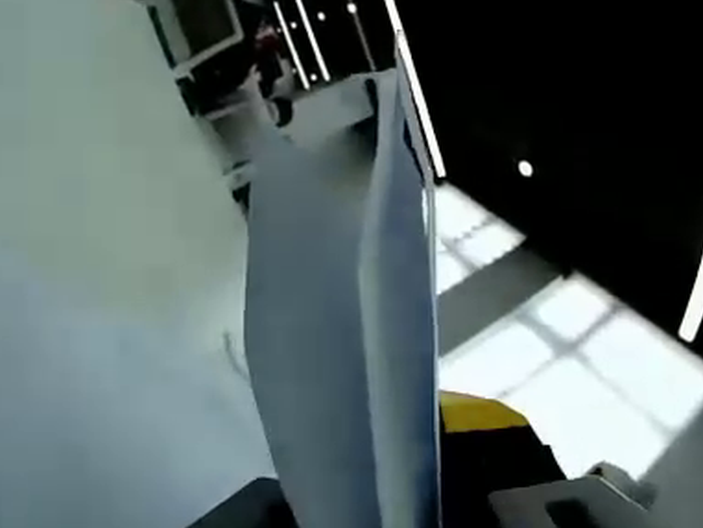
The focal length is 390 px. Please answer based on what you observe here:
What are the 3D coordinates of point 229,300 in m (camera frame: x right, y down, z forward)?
(-0.165, 0.051, 0.507)

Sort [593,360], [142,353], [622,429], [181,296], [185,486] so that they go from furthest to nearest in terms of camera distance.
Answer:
1. [593,360]
2. [622,429]
3. [181,296]
4. [142,353]
5. [185,486]

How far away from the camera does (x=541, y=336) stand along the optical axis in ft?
9.146

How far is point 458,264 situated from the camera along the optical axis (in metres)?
3.760

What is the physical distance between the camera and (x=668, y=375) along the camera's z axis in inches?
79.82

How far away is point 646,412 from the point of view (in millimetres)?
1938

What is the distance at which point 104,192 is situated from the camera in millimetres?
275

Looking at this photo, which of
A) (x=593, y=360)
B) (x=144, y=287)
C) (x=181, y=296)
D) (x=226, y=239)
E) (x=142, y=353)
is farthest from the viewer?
(x=593, y=360)

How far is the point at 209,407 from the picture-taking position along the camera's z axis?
28.9cm

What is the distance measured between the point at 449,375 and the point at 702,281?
194.6 centimetres

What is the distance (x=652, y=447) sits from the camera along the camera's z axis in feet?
5.744

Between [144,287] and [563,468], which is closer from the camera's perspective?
[144,287]

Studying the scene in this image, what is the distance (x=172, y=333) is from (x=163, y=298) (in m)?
0.034

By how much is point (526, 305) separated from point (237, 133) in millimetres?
2612

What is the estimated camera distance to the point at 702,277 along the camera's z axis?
1518mm

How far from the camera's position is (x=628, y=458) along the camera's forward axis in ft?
5.881

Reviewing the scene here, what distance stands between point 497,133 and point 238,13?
109.30 inches

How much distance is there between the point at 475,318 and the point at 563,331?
76.9cm

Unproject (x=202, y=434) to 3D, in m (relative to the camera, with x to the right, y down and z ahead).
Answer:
(-0.113, 0.126, 0.252)

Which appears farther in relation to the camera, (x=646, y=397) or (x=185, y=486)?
(x=646, y=397)

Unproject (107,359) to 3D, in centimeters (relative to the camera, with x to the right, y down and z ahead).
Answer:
(-14.7, 6.1, 19.4)

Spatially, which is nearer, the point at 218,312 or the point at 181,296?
the point at 181,296

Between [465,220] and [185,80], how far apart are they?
334.4 centimetres
